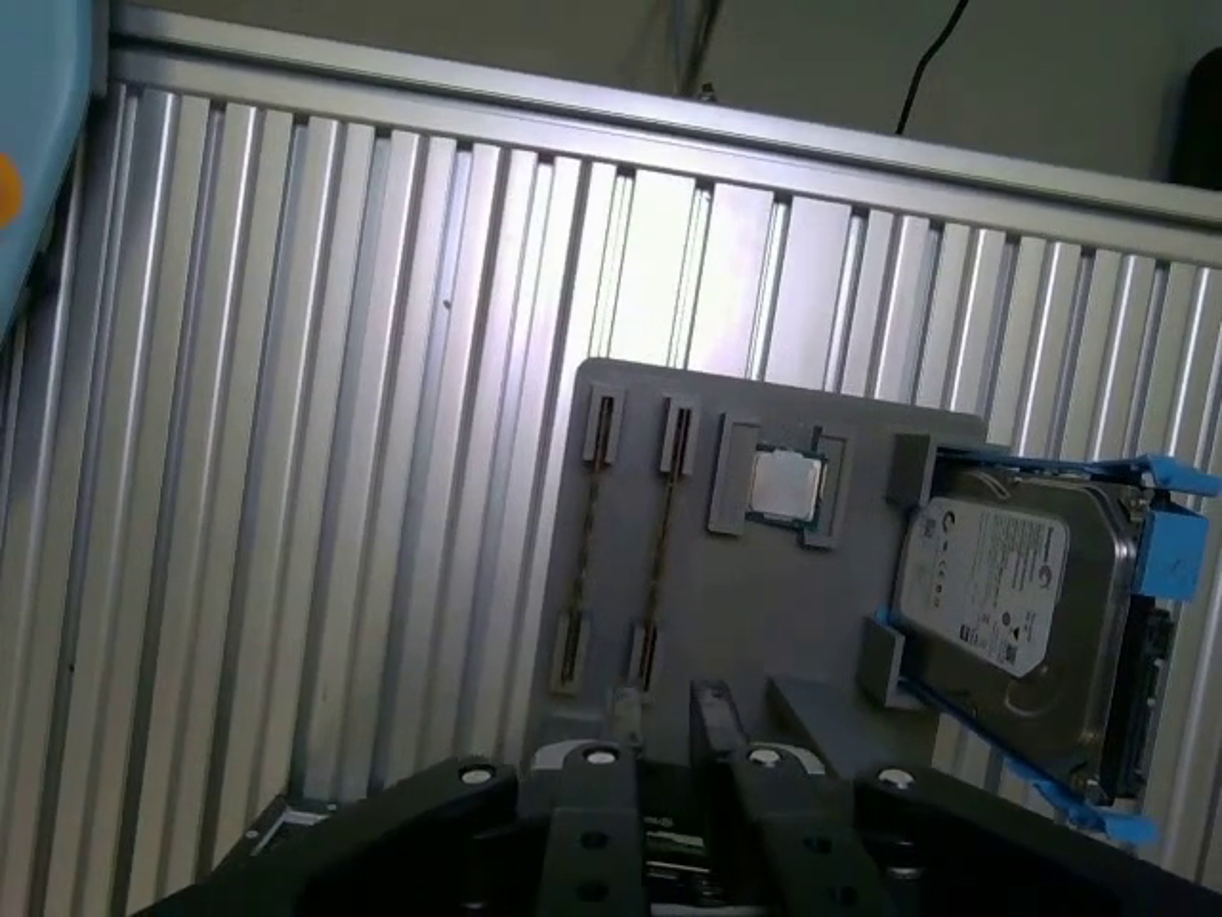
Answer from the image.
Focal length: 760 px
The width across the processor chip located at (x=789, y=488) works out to 3.2 centimetres.
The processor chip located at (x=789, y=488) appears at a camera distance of 36.1 centimetres.
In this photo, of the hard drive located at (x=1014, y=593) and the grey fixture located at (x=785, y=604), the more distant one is the grey fixture.
